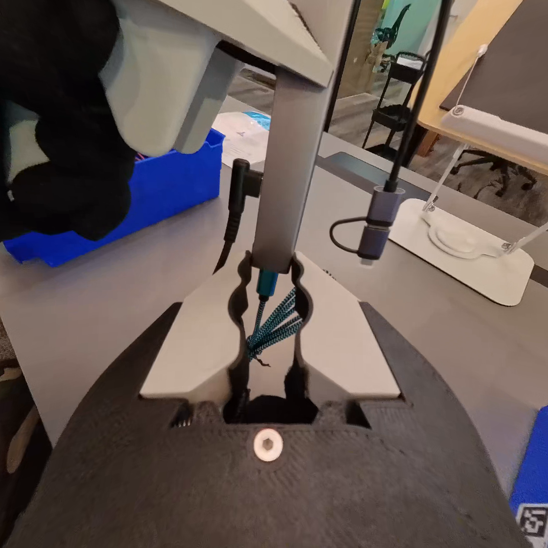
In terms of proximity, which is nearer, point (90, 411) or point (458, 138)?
point (90, 411)

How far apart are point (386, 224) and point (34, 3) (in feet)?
0.485

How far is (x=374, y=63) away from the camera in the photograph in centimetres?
347.7

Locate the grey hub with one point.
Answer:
[287,175]

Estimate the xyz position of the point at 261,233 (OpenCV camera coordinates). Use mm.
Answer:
(-6, -20, 121)

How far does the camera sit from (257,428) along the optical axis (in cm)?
5.2

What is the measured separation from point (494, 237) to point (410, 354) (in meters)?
0.513

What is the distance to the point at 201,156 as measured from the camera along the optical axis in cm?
35.2

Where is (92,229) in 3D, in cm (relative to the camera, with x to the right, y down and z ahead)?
(-9.7, -2.4, 12.9)

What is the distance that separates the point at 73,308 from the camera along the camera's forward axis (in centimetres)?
27.0

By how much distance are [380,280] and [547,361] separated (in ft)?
0.680

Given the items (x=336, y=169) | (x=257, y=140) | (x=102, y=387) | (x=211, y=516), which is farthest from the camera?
(x=257, y=140)

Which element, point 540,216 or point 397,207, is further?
point 540,216

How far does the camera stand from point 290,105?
0.094 m

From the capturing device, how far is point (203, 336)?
0.078m

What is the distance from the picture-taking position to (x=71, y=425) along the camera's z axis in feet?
0.180

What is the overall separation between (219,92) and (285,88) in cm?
3.7

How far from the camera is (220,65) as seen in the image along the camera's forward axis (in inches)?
4.07
